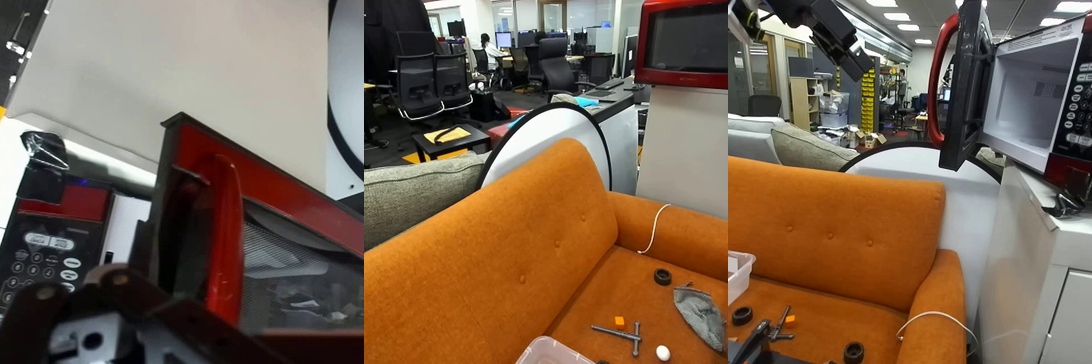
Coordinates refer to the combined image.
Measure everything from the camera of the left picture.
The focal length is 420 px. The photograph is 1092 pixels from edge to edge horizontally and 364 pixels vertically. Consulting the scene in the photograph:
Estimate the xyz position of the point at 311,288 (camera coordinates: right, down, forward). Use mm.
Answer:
(129, 106, 411)

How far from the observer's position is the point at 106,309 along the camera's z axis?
0.364 feet

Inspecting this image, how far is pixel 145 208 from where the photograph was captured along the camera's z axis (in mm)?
518

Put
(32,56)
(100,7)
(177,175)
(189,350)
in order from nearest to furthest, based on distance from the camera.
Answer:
1. (189,350)
2. (177,175)
3. (32,56)
4. (100,7)

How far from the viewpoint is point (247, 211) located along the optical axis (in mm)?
355

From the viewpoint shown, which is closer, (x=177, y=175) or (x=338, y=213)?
(x=177, y=175)

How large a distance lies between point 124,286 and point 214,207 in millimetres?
187

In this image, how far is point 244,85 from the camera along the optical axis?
65.3cm

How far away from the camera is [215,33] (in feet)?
2.16

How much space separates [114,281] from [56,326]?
2.0 cm

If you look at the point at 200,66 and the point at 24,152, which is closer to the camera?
the point at 24,152

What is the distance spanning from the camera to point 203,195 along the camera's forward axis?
0.32 m

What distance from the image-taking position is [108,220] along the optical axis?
48.5cm

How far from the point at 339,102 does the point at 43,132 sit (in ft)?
2.88

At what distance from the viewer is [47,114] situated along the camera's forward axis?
468mm

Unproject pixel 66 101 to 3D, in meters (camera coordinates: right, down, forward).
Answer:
(-0.130, -0.091, 0.484)

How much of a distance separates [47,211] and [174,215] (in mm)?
204

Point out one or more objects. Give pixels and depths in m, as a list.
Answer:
- curved red handle (227, 237): 0.279 m
- red microwave (53, 251): 0.452 m
- glossy black scrap (44, 160): 0.481 m
